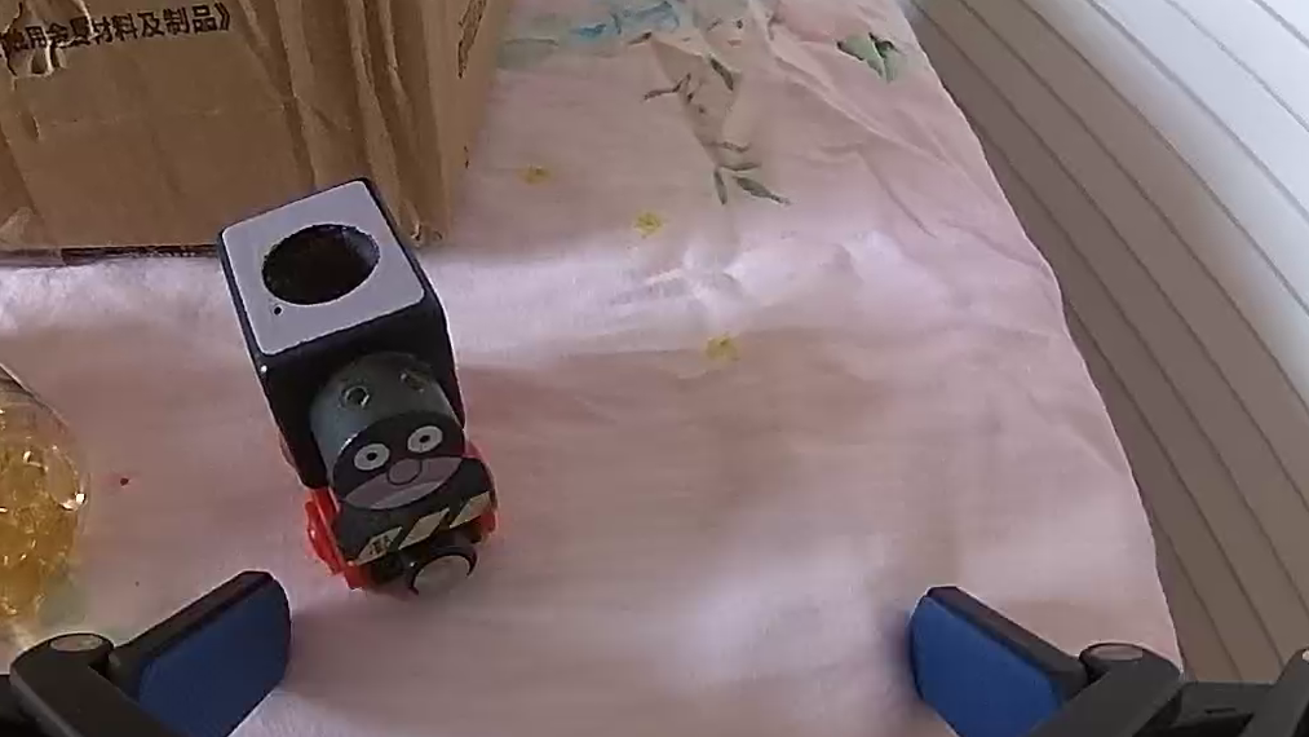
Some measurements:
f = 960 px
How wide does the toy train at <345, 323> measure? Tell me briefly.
Just about 1.1 inches.
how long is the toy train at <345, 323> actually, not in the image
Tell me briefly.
Approximately 2.5 inches.
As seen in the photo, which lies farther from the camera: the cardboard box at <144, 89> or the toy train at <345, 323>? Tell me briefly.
My answer is the cardboard box.
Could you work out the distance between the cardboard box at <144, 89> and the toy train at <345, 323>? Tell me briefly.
Around 3.3 inches.
